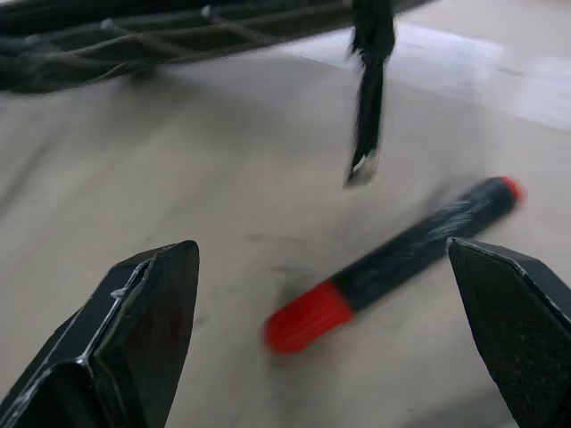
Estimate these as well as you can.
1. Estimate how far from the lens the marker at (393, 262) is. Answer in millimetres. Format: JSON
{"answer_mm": 138}
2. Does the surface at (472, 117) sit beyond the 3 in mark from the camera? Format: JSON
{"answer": true}
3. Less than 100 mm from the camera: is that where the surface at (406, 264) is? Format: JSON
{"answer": false}
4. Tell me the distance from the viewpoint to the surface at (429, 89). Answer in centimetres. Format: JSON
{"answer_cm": 18.3}
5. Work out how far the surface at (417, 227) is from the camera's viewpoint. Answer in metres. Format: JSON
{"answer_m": 0.142}
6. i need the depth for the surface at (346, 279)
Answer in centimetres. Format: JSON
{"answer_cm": 13.7}
